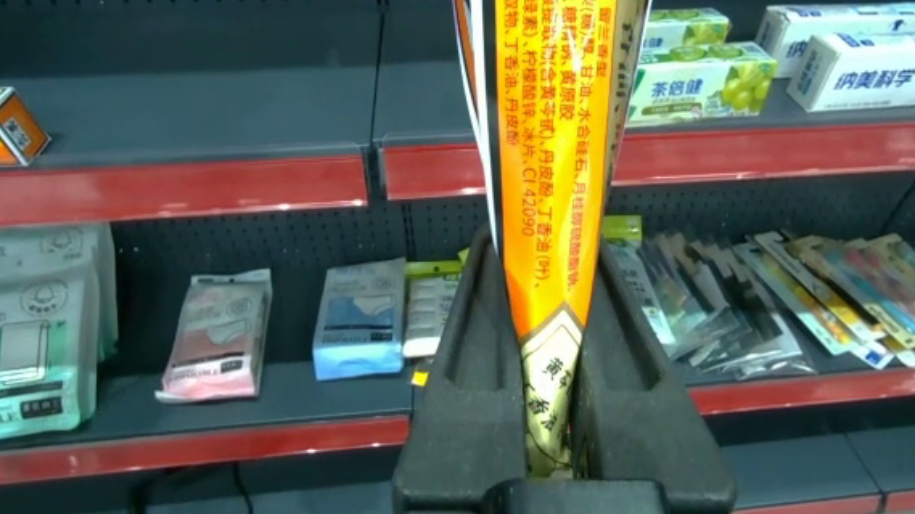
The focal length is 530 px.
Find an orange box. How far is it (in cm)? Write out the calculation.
Location: (12, 135)
Edge pixels: (13, 89), (13, 164)
Span in the image = 164 - 89 = 75 px
Actual span ~ 5.5 cm
Distance from the camera = focal length * actual span / span in the image = 530 * 5.5 / 75 = 38.9 cm
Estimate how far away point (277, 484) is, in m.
1.034
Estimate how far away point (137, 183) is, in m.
0.403
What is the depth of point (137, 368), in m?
0.765
